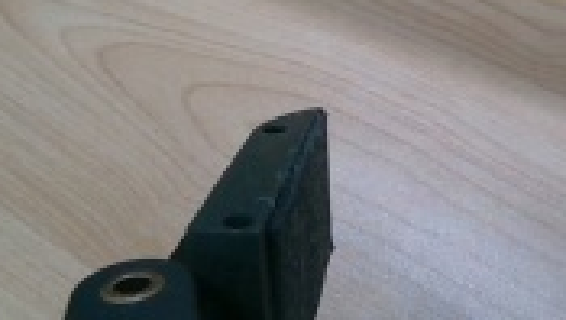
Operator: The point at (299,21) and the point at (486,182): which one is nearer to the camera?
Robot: the point at (486,182)
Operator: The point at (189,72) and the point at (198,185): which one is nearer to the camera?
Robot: the point at (198,185)
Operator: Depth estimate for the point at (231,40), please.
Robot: 18.8 cm
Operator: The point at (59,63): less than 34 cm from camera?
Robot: yes
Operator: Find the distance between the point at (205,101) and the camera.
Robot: 17.5 cm
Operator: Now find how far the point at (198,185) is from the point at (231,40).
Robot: 4.7 cm
